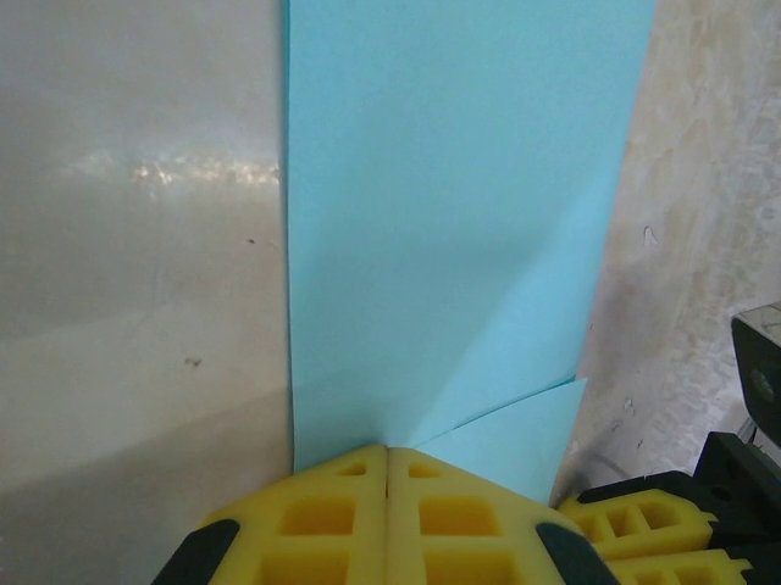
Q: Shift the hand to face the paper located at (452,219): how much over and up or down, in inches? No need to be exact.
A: You'd go 0 in to the right and 2 in up.
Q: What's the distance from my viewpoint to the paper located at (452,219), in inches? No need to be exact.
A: Close to 4 in.
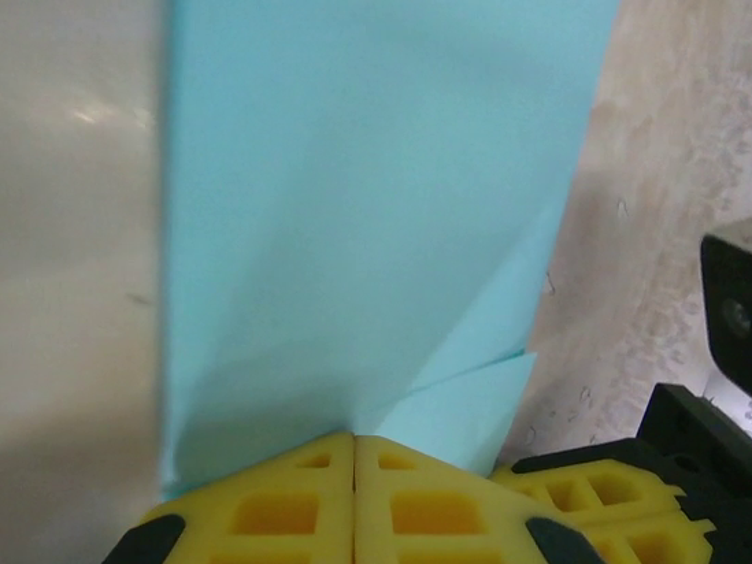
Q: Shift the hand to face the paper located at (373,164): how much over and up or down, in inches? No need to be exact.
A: You'd go 0 in to the right and 2 in up.
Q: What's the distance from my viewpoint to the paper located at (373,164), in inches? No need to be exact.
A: Close to 3 in.
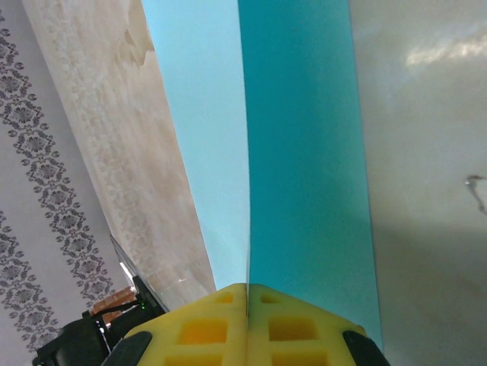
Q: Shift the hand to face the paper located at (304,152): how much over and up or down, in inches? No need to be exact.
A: You'd go 1 in to the right and 2 in up.
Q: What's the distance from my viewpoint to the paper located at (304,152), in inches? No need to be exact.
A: Close to 3 in.
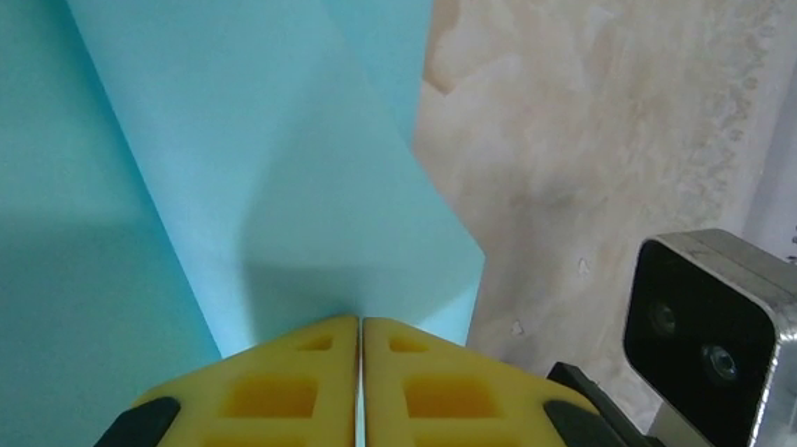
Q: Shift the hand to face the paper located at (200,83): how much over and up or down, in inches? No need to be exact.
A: You'd go 1 in to the left and 2 in up.
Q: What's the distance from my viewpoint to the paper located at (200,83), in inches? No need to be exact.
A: Close to 3 in.
